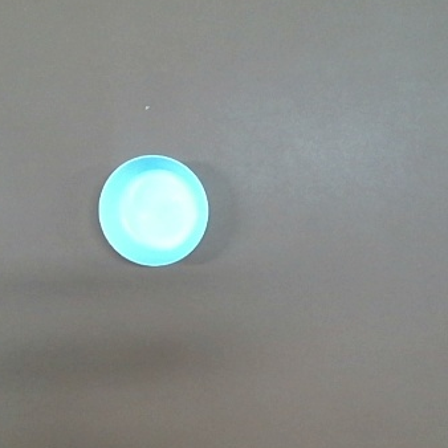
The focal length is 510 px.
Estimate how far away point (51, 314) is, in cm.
62.7
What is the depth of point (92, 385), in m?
0.639
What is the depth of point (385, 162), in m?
0.584
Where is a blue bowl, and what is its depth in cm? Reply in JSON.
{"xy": [154, 203], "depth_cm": 59.5}
